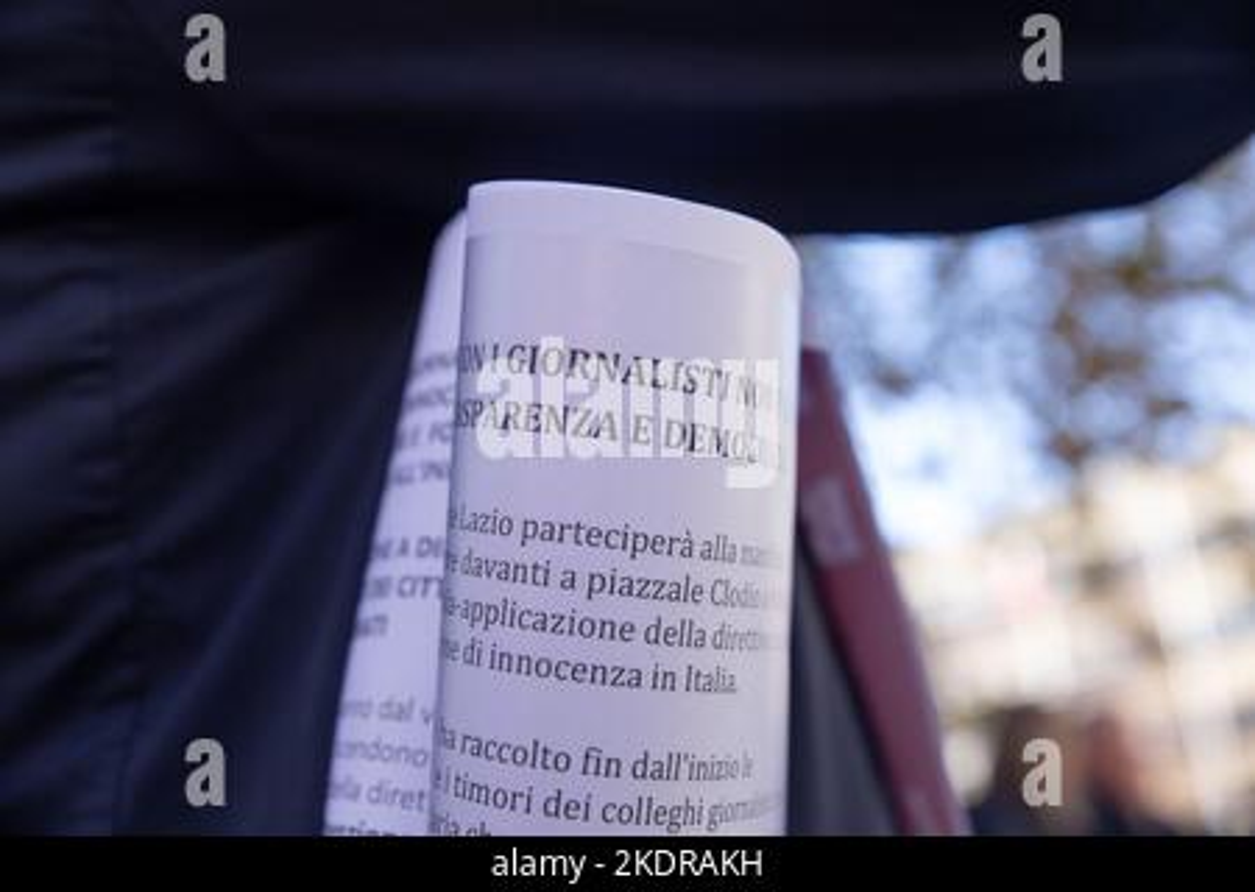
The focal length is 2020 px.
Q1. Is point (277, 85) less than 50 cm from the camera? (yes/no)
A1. Yes

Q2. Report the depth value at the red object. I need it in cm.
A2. 34.2

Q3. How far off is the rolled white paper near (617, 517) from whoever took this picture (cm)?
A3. 26.2

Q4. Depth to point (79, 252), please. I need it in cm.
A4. 30.7

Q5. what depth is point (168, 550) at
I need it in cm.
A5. 31.0

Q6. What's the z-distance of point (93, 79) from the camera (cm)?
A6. 30.5

